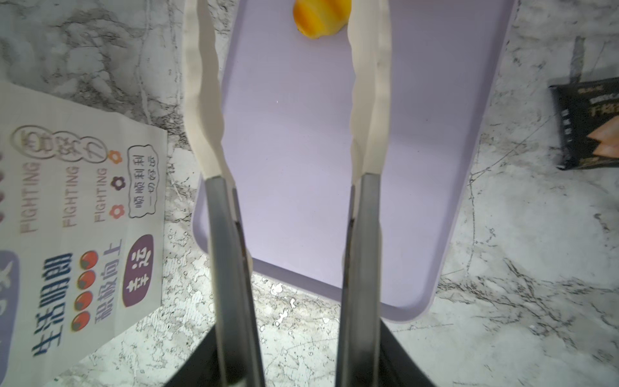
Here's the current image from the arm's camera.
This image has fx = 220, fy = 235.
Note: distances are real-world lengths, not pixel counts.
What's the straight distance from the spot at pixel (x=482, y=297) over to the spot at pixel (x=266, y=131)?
277 mm

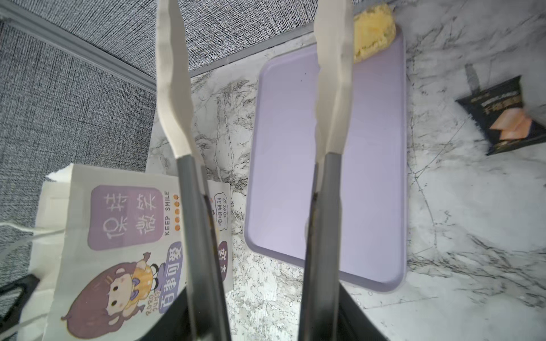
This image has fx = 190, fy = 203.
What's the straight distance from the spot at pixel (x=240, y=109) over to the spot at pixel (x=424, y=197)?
384 mm

